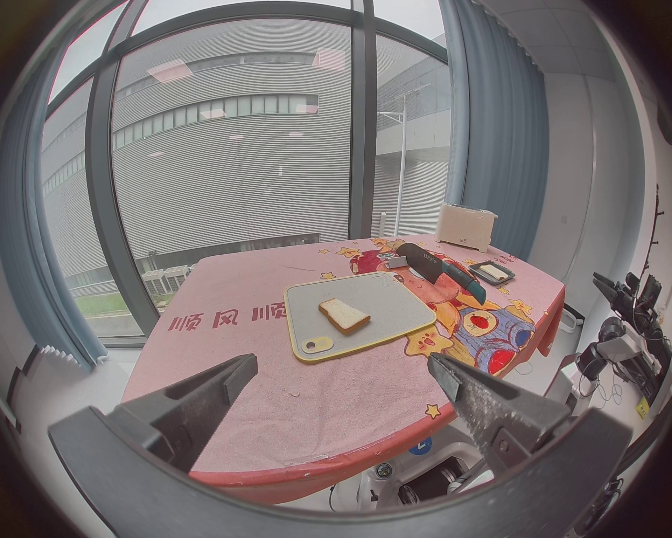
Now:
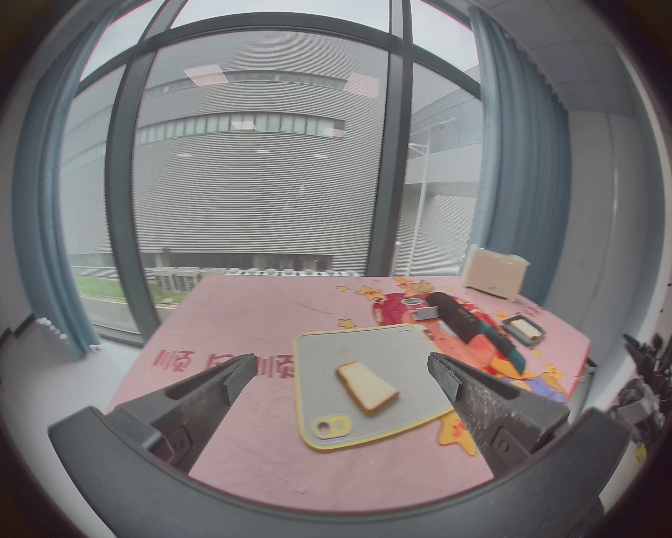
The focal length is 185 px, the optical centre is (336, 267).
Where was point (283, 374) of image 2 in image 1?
[277, 315]
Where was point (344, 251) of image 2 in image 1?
[327, 226]
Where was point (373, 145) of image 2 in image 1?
[341, 119]
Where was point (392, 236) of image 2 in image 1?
[368, 206]
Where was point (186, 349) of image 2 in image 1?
[195, 312]
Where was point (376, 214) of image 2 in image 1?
[352, 184]
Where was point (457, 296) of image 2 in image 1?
[429, 249]
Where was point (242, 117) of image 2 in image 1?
[210, 105]
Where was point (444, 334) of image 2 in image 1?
[413, 277]
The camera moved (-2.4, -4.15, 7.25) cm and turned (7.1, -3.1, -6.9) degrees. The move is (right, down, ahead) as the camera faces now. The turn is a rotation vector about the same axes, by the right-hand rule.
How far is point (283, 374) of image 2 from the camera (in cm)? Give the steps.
Same point in image 1: (277, 315)
Lens distortion: too large to triangulate
Depth ~ 23.7 cm
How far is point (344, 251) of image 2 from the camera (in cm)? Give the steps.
Same point in image 1: (327, 226)
Lens distortion: small
With the camera's turn undone = (327, 226) rotated by (-7.1, 3.1, 6.9) degrees = (341, 249)
Disparity in x = 341 - 344 = -3 px, too small to triangulate
Depth ~ 98.6 cm
